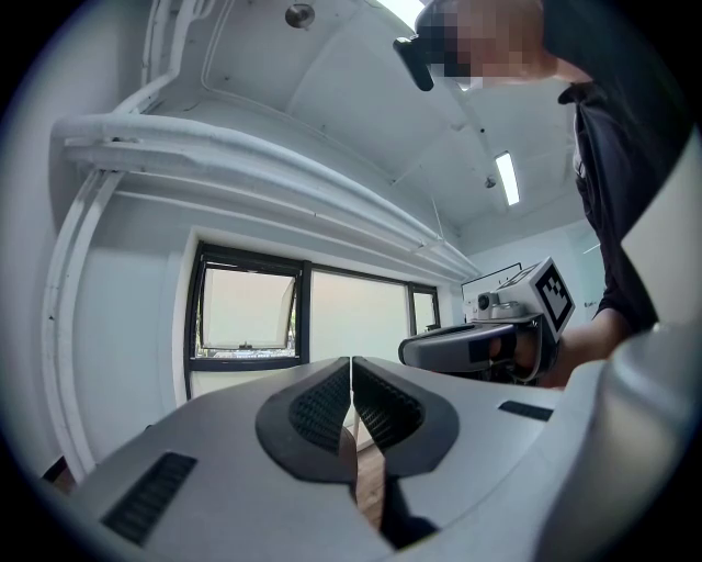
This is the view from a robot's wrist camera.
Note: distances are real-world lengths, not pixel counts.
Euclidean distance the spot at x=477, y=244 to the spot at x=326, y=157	3.8 m
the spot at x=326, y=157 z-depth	1.6 m
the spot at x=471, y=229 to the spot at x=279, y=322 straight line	4.5 m
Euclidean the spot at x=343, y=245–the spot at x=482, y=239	3.7 m
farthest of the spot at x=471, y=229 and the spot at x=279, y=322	the spot at x=471, y=229
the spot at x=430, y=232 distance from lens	1.5 m
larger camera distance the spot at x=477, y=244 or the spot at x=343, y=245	the spot at x=477, y=244
